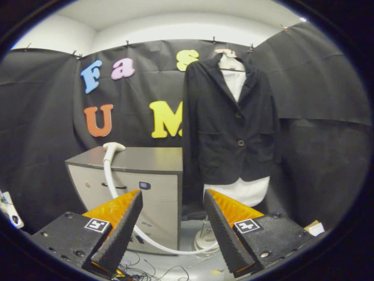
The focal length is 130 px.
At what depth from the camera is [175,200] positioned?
452mm

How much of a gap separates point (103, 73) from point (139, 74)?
351mm

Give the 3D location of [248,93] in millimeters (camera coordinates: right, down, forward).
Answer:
(256, -219, 480)

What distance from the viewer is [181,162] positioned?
0.502 m

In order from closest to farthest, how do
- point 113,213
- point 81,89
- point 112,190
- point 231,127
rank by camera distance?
point 113,213 → point 112,190 → point 231,127 → point 81,89

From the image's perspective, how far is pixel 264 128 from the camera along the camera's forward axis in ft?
1.624

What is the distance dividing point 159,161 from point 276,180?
860 mm

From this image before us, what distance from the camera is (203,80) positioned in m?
0.487

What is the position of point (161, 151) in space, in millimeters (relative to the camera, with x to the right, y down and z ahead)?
(-123, 62, 645)

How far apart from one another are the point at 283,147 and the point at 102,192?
103.2 centimetres

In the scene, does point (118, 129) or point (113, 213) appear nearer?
point (113, 213)

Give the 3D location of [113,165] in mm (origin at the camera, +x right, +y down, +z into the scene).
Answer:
(-268, 105, 429)

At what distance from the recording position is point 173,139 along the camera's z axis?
0.989 metres

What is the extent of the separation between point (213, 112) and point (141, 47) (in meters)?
0.957

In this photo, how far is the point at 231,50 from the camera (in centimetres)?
88.0

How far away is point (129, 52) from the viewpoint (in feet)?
2.635

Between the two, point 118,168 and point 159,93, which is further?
point 159,93

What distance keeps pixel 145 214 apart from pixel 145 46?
52.04 inches

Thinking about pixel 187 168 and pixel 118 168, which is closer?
pixel 118 168

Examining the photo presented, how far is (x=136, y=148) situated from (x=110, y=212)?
0.623 m

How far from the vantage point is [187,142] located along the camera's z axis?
542 mm

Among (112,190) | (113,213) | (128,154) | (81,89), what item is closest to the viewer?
(113,213)

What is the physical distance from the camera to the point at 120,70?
83.7 centimetres
